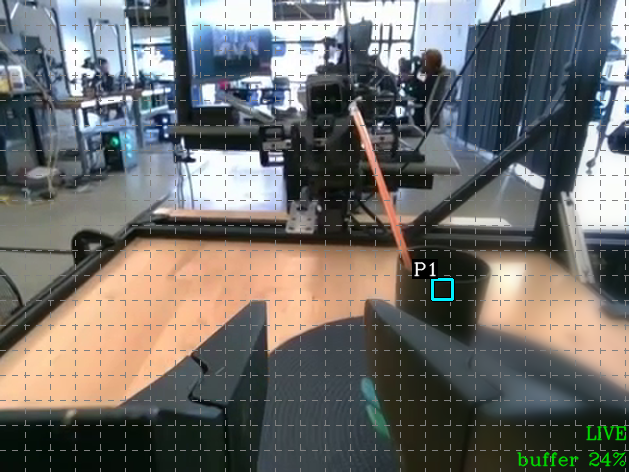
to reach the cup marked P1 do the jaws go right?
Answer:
yes
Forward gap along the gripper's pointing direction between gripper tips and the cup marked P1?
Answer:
Roughly 0.204 m.
